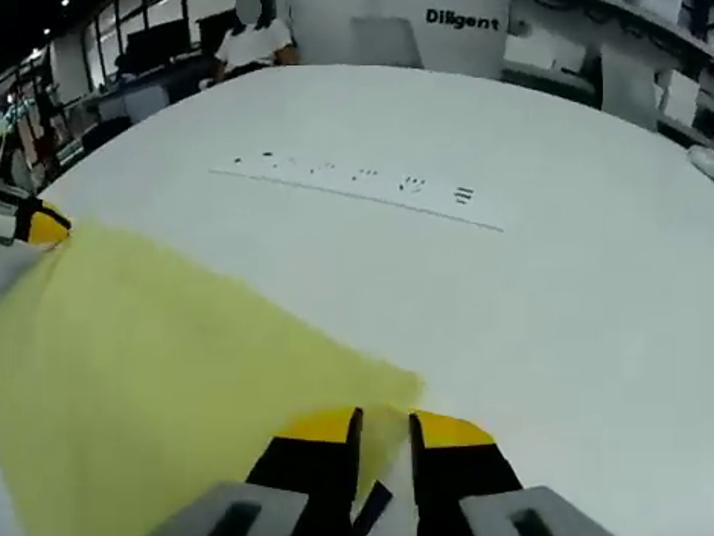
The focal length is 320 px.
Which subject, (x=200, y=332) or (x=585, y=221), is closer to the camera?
(x=200, y=332)

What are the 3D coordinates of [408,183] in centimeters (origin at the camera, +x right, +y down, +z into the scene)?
(4.3, -7.1, 26.1)

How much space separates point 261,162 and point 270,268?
0.538 feet

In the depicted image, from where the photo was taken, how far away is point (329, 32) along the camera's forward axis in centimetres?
183.7

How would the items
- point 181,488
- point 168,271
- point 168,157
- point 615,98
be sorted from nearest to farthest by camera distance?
point 181,488
point 168,271
point 168,157
point 615,98

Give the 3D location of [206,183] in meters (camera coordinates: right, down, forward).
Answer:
(-0.151, -0.083, 0.288)

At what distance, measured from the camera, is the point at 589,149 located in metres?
0.336

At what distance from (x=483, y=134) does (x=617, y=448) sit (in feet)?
1.164

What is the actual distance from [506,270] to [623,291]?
9.1 cm

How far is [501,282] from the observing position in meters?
0.178

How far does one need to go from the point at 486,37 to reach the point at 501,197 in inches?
89.95

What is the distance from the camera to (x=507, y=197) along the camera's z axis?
24.4 centimetres

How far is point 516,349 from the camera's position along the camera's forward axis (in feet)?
0.474

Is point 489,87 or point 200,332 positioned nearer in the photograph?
point 200,332

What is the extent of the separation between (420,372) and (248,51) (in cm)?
214.8

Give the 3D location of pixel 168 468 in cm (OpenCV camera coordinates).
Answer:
(-8.5, 8.8, 10.3)

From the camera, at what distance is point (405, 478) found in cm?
10.3

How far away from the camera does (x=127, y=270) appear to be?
196 mm

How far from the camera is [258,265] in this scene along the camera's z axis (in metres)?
0.198

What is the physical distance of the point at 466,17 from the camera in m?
1.662

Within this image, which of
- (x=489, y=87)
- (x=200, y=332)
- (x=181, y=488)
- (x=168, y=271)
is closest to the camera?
(x=181, y=488)

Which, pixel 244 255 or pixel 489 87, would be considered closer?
pixel 244 255

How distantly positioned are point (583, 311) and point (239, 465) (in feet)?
0.647
